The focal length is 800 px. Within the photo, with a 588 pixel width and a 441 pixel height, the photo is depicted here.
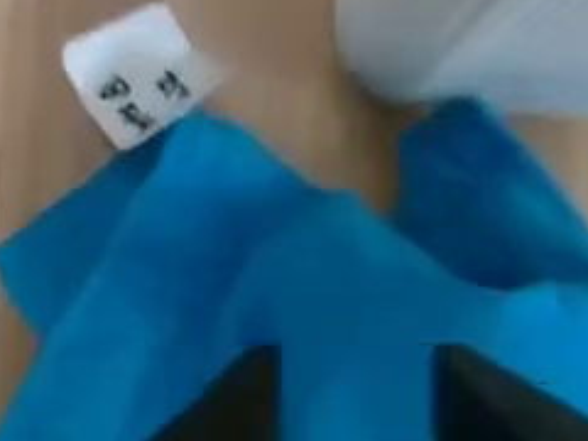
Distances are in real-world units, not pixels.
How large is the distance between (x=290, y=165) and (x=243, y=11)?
50 mm

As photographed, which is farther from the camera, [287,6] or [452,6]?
[287,6]

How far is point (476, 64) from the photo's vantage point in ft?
0.644

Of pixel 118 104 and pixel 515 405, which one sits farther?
pixel 118 104

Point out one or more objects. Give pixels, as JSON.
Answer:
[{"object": "blue soft cloth garment", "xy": [344, 349]}]

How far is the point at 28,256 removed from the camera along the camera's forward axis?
0.740 ft

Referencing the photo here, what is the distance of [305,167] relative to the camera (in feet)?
0.804

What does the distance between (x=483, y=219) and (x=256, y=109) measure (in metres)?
0.076

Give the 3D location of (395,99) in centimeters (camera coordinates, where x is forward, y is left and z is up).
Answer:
(24.3, -3.1, 3.7)

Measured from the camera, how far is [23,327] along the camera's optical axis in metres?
0.229

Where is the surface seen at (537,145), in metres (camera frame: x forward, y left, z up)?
(0.254, -0.078, 0.024)

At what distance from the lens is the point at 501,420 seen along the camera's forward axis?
0.080 metres

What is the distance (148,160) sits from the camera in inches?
9.14

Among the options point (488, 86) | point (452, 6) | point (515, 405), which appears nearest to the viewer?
point (515, 405)

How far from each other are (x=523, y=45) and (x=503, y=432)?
0.396 feet

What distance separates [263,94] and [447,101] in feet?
0.184

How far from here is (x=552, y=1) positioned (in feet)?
0.485

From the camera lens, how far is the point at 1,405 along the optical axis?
0.226 meters
